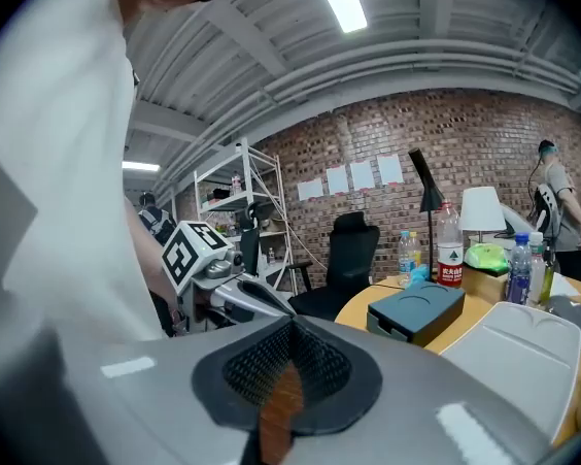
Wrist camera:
### What's the camera's distance to the box at (x=418, y=311)? Reply in plain English.
0.27 metres from the camera.

### How far off is the spot at (x=291, y=185) from whoever took this picture? Reply in plain English.
I'd say 1.87 metres.

### So how far is the spot at (x=291, y=185) from the box at (x=418, y=311)? Reply in plain English.
About 1.80 metres apart.

### What's the depth of the spot at (x=314, y=262) in this frame? Reply in plain English.
Maybe 1.83 metres.

